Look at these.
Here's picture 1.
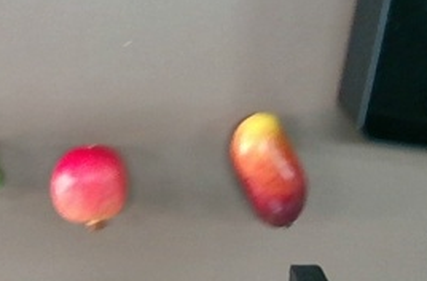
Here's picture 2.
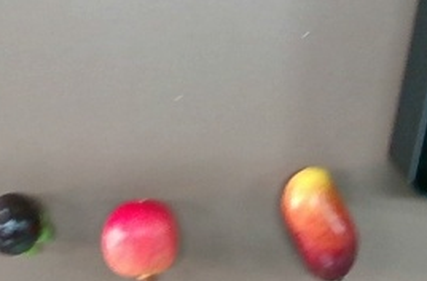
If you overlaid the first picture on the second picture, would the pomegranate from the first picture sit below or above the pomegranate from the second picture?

above

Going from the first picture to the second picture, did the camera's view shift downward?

no

